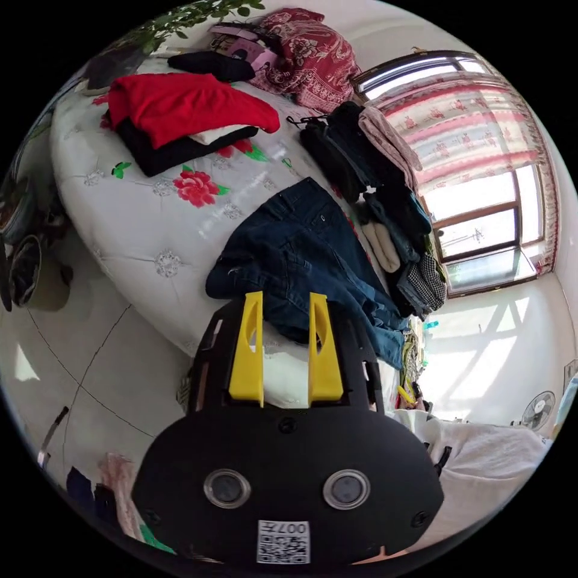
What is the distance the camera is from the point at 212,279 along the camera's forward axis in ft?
0.59

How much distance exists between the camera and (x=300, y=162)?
40.4cm

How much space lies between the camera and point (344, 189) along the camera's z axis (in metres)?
0.54

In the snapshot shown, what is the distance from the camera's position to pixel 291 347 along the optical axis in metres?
0.26

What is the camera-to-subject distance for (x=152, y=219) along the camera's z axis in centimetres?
14.5

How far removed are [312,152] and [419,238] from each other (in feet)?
1.67

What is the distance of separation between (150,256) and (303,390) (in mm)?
294

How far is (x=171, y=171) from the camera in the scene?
0.540 ft

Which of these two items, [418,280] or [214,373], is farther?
[418,280]

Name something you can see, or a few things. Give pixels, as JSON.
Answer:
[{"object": "plant pot", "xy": [30, 271]}, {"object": "dark blue jeans", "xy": [301, 259]}, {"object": "white flowered bed", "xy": [138, 229]}]

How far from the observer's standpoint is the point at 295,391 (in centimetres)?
25.2

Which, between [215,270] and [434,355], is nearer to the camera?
[215,270]

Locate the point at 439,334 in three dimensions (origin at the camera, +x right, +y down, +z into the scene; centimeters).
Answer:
(186.5, 50.9, 157.6)

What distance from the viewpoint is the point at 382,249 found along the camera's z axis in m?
0.62

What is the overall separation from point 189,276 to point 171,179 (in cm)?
14.4

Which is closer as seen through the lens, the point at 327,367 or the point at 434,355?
the point at 327,367

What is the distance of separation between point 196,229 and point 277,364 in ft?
0.71

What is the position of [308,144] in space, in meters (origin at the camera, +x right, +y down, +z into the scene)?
(0.061, -0.501, 0.436)
